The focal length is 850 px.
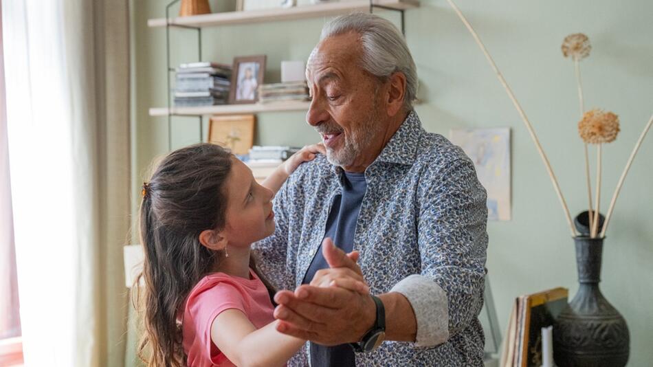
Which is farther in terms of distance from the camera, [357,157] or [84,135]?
[84,135]

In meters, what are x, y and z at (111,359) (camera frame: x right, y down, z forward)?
(-1.07, 0.87, 4.22)

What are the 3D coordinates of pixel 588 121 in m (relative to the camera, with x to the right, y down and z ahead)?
(0.93, -0.22, 3.02)

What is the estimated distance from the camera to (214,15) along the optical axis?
4.09 meters

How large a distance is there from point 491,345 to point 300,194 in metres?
1.79

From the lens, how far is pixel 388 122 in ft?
5.96

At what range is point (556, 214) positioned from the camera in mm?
3484

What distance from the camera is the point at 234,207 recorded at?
1.87 meters

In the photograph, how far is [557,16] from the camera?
3455 millimetres

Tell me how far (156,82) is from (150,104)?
12cm

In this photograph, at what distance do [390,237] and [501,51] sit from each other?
2.09 m

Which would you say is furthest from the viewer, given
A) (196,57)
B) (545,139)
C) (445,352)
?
(196,57)

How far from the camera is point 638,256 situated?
333 cm

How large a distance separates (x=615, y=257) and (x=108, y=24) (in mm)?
2636

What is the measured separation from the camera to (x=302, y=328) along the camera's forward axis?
1.20 meters

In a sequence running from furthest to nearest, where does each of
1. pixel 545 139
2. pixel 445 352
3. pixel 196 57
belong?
pixel 196 57, pixel 545 139, pixel 445 352

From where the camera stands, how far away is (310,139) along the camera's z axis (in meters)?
4.10

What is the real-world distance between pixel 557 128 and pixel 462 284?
86.2 inches

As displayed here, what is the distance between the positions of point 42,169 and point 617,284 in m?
2.52

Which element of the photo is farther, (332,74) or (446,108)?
(446,108)

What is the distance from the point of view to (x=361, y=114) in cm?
177

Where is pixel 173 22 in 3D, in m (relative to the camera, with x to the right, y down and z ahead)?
(-0.76, -0.80, 4.23)
